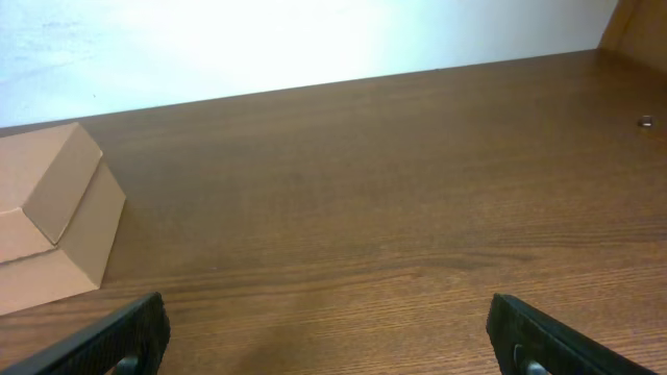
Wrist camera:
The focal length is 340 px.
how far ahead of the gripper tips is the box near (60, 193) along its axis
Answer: Around 0.177 m to go.
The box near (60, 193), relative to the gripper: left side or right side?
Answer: Left, no doubt.
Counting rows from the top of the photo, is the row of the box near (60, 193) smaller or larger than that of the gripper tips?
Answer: The row number is smaller for the box near (60, 193).
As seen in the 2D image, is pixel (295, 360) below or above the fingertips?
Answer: In the 2D image, pixel (295, 360) is below the fingertips.
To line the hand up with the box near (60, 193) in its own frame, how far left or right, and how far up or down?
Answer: Move the gripper 0.225 m left and 0.049 m down.
